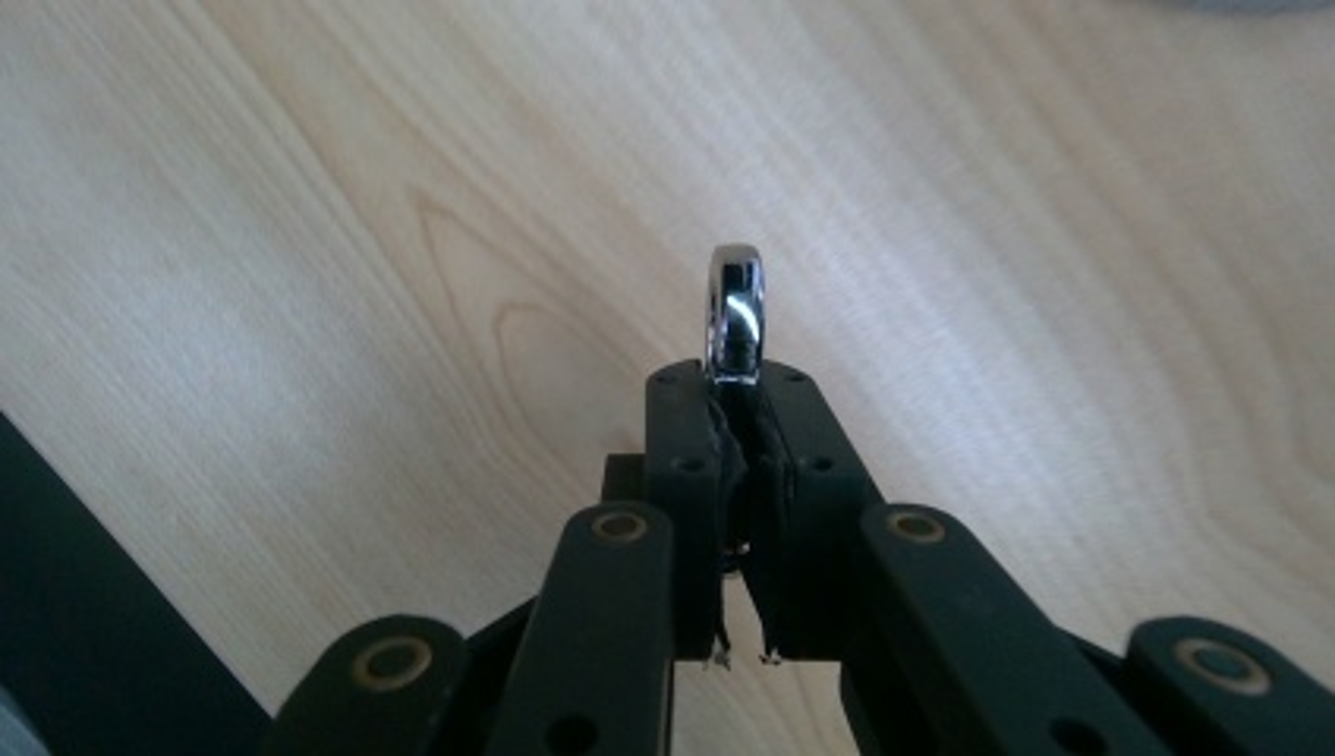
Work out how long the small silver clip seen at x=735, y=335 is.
2.0 cm.
